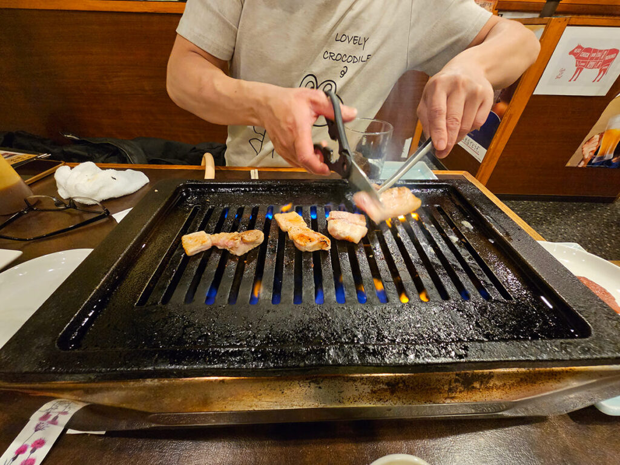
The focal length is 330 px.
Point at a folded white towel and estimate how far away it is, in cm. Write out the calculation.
Position in the image: (97, 182)
Endpoints: (56, 181), (147, 182)
Size in the image = √((147 − 56)² + (182 − 181)²) = 91 px
Real size ≈ 14.0 cm
Distance = focal length × real size / size in the image = 330 × 14.0 / 91 = 50.8 cm
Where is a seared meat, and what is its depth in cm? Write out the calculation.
Position in the image: (223, 241)
Endpoints: (181, 243), (263, 239)
Size in the image = √((263 − 181)² + (243 − 239)²) = 82 px
Real size ≈ 8.8 cm
Distance = focal length × real size / size in the image = 330 × 8.8 / 82 = 35.4 cm
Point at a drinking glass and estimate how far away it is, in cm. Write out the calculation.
Position in the image: (369, 144)
Endpoints: (365, 118), (375, 180)
Size in the image = √((375 − 365)² + (180 − 118)²) = 63 px
Real size ≈ 10.7 cm
Distance = focal length × real size / size in the image = 330 × 10.7 / 63 = 56.0 cm
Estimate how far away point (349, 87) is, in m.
0.584
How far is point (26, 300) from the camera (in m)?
0.369
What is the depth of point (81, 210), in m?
0.496
